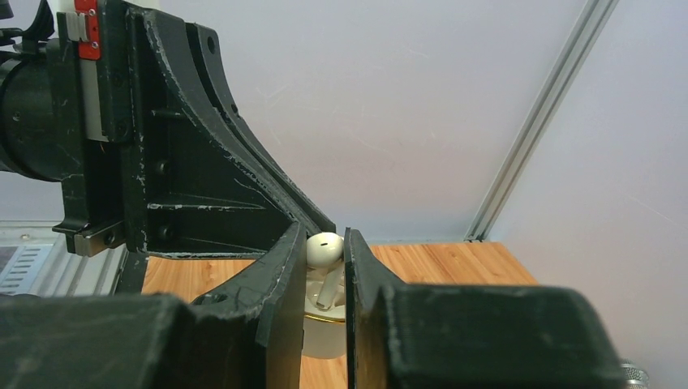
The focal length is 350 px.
Query: please estimate depth for the whitish earbud at (326,250)
Answer in inches.
Result: 5.4 inches
Query: the depth at the spot at pixel (366,124)? Answer in inches.
Result: 23.5 inches
Query: How far does the camera sit from the spot at pixel (662,224)? Answer in inches.
Result: 19.9 inches
Query: If I drew a straight line from the whitish earbud at (326,250) to the spot at pixel (622,157), how long would it be? Answer in inches.
Result: 24.7 inches
Query: Work out how far the spot at pixel (664,39) is from the camera's viewpoint. Answer in inches.
Result: 20.0 inches
